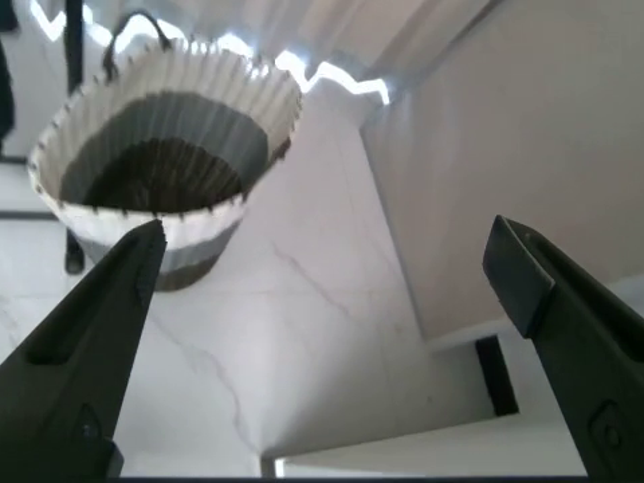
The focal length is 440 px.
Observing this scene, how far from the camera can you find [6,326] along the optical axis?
0.872 meters

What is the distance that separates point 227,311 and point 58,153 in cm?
56.9

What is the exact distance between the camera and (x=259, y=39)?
1403 millimetres

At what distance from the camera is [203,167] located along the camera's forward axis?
1107mm

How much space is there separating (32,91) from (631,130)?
1415 millimetres

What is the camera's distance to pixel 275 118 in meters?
0.965

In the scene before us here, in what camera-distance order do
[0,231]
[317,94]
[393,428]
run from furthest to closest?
[317,94], [393,428], [0,231]

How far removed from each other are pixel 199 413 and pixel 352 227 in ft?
2.343

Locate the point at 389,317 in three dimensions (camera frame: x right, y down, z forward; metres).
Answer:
(0.205, 0.231, 1.342)

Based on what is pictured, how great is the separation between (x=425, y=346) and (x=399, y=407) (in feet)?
0.708

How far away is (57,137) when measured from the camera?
64.5 cm

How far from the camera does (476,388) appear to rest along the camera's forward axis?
1.408m

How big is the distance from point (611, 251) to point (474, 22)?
0.755 m

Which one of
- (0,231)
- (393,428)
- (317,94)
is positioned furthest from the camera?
(317,94)

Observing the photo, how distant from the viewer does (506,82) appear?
1.192 m

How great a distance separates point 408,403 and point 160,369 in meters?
0.704

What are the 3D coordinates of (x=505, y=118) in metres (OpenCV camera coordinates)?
(0.488, -0.328, 1.191)

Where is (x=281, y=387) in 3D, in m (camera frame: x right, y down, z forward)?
(-0.104, 0.369, 1.095)

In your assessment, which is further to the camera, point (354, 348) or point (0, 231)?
point (354, 348)

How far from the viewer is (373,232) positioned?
1.434m

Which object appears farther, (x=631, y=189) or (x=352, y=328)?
(x=352, y=328)

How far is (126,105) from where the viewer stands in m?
0.852

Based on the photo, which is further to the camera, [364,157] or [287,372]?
[364,157]
